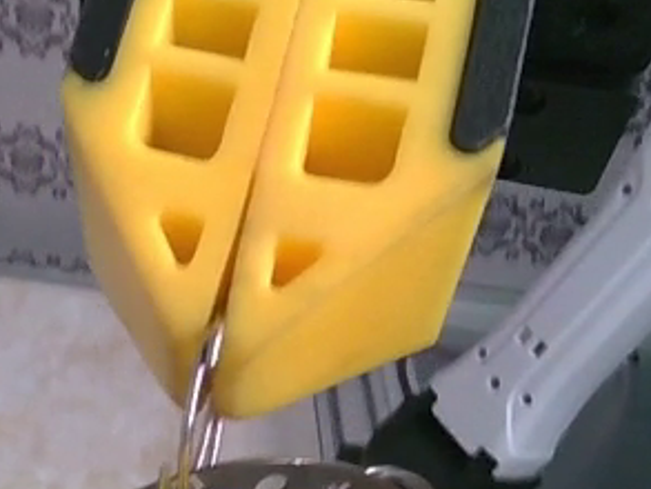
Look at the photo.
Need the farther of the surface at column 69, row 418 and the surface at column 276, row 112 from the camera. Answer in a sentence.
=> Looking at the surface at column 69, row 418 and the surface at column 276, row 112, the one further back is the surface at column 69, row 418.
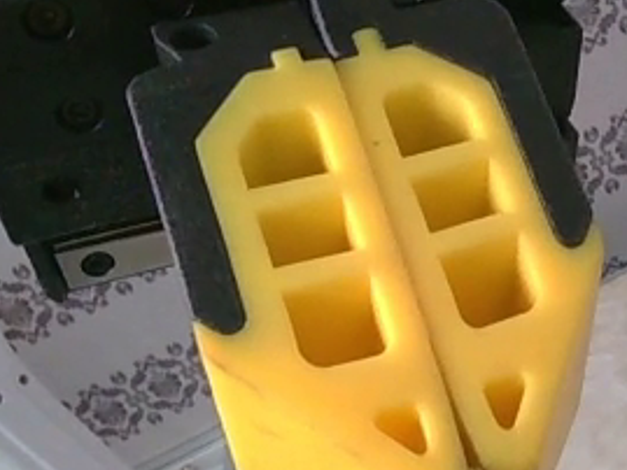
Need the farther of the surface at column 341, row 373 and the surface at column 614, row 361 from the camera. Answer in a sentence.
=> Looking at the surface at column 341, row 373 and the surface at column 614, row 361, the one further back is the surface at column 614, row 361.
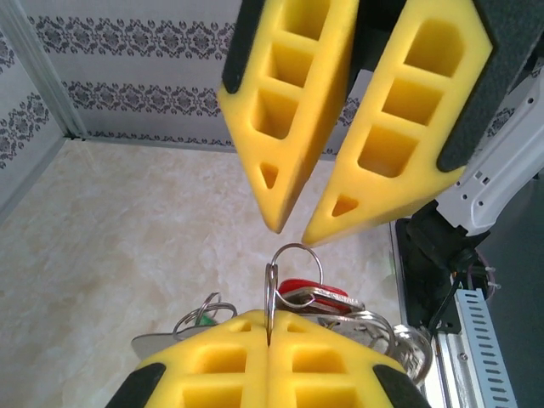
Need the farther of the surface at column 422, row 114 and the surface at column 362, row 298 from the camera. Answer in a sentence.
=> Looking at the surface at column 422, row 114 and the surface at column 362, row 298, the one further back is the surface at column 362, row 298.
